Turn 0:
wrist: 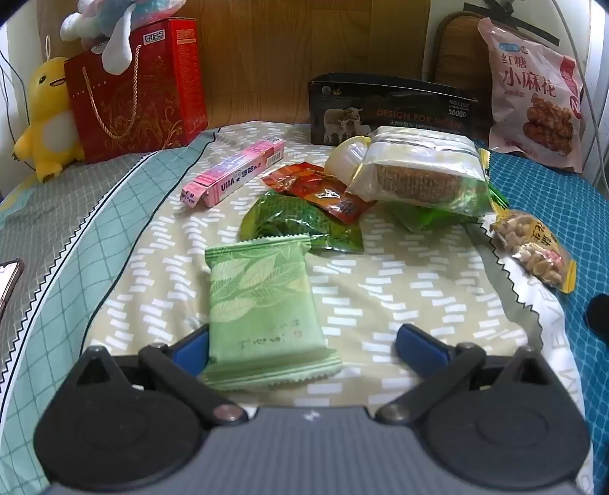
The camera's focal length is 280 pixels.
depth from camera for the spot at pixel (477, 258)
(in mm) 173 mm
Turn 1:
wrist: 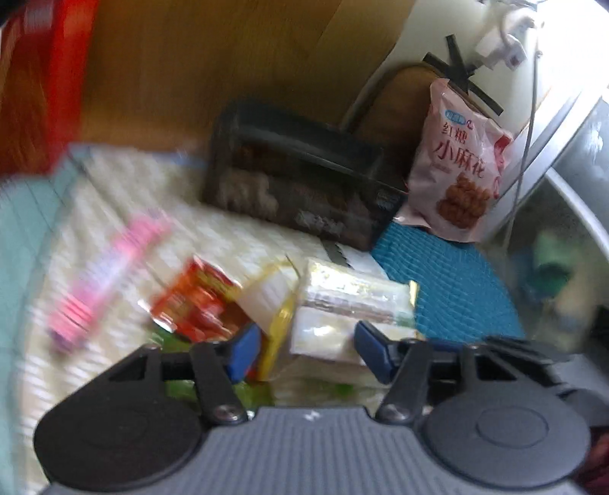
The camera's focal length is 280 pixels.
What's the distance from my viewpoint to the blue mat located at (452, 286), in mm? 340 mm
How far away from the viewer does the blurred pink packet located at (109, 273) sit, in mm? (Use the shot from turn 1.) 161 mm
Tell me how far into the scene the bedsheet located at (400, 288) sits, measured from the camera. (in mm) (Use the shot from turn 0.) 158 mm
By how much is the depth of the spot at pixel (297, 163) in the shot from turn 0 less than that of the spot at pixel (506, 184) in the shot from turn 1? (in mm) 249 mm
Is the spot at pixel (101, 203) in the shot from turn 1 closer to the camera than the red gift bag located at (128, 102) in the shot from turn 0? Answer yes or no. yes
